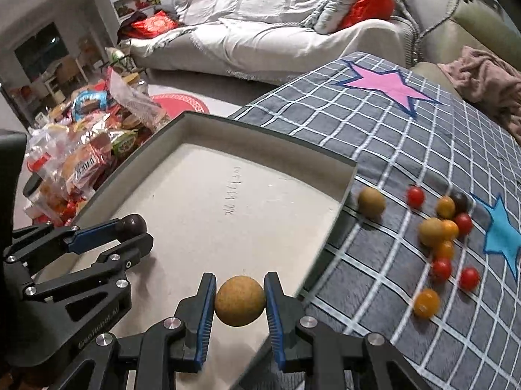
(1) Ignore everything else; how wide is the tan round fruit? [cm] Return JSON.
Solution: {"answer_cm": 2.7}
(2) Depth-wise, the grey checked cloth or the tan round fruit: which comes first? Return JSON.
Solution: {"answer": "tan round fruit"}
